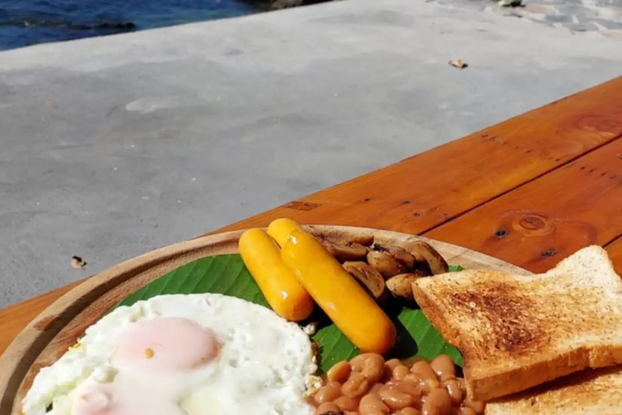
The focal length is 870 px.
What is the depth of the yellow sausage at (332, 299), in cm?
46.6
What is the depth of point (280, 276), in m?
0.482
